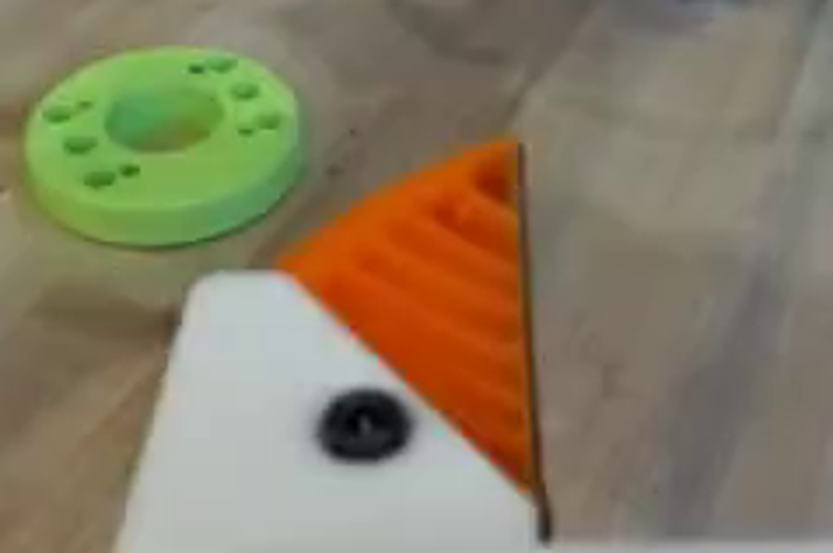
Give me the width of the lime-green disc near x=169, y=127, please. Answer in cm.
8.7
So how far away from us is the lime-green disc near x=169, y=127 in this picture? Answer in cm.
44.3
